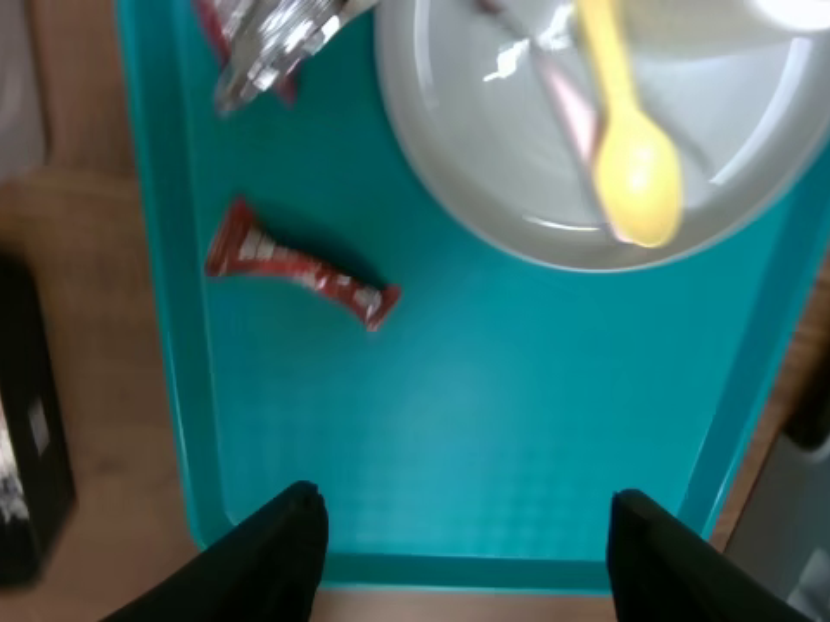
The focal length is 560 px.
Give the distance from the end effector fingertips to the teal plastic serving tray at (549, 387). Reply in plain English.
8.3 inches in a straight line.
